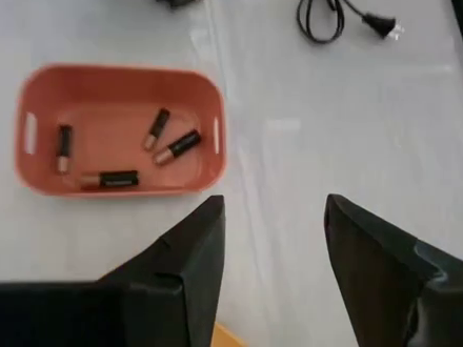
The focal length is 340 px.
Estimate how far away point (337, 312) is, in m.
0.332
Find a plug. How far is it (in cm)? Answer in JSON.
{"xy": [383, 25], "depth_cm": 41.0}
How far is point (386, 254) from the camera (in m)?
0.071
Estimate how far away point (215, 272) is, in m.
0.085
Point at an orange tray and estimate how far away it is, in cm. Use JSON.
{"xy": [105, 100], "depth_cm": 31.1}
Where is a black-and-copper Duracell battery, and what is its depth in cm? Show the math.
Location: (187, 142)
Opposite edges: (155, 162), (199, 134)
Size in the image = √((199 - 155)² + (162 - 134)²) = 52 px
Real size ≈ 4.8 cm
Distance from the camera = focal length · real size / size in the image = 340 · 4.8 / 52 = 31.4 cm
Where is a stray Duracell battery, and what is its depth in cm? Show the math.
Location: (117, 179)
Opposite edges: (80, 180), (138, 178)
Size in the image = √((138 - 80)² + (180 - 178)²) = 58 px
Real size ≈ 4.7 cm
Distance from the camera = focal length · real size / size in the image = 340 · 4.7 / 58 = 27.6 cm
